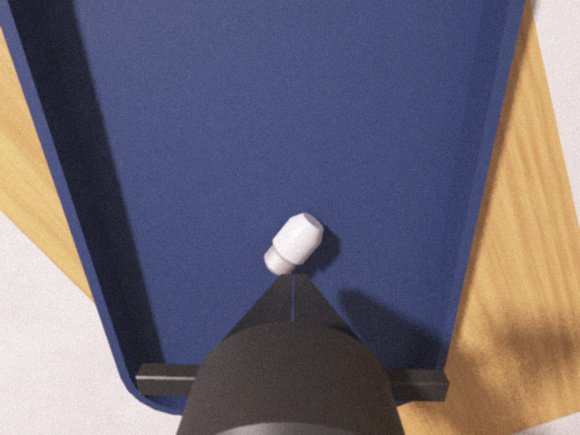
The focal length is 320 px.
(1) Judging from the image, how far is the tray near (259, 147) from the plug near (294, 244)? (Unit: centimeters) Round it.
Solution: 6 cm
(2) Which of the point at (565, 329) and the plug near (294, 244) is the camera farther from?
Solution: The point at (565, 329)
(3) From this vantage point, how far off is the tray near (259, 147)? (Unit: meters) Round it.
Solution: 0.17 m
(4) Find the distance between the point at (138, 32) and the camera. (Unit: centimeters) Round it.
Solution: 15 cm
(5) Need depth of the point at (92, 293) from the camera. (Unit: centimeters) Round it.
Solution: 18 cm
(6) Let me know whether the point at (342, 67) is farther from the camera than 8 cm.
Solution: Yes
